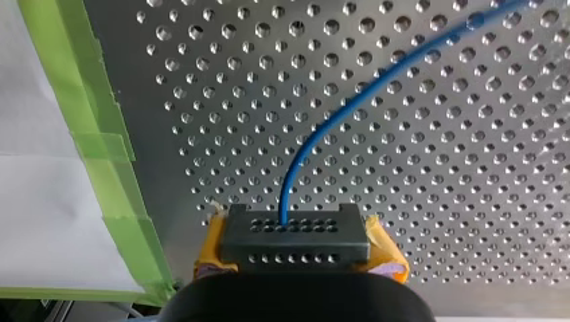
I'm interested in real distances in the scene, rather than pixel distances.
how far away is the point at (227, 128) from the point at (159, 132)
That's roughly 5.1 cm.
The point at (101, 32) or the point at (159, 132), farther from camera?
The point at (159, 132) is further.
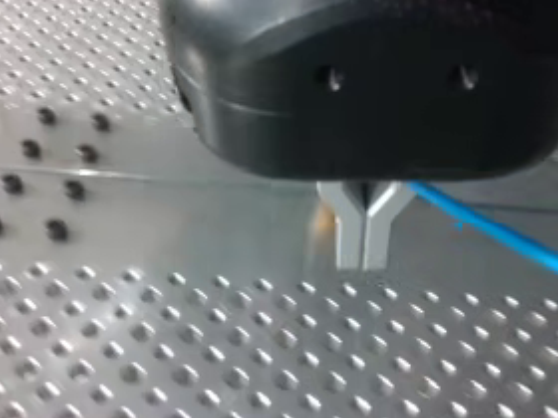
how far away is the point at (485, 255) from the point at (126, 267)
That's roughly 18.0 cm.
The point at (190, 128) or the point at (126, 267), farther from camera?
The point at (190, 128) is further.
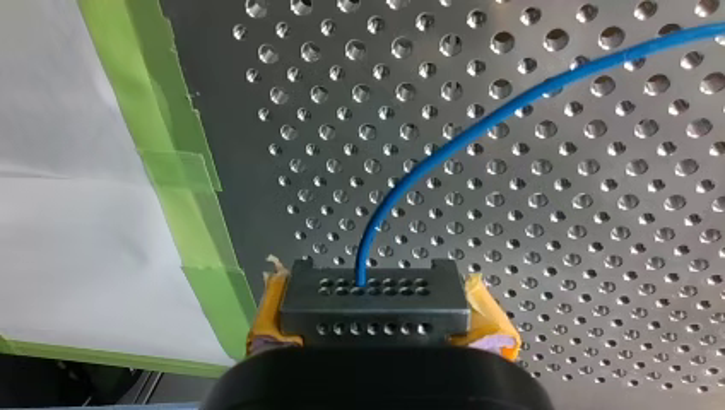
how far away is the point at (624, 364) from the point at (332, 91)
That's roughly 24.9 cm.
The point at (624, 364) or the point at (332, 91), farther from camera?
The point at (624, 364) is further.
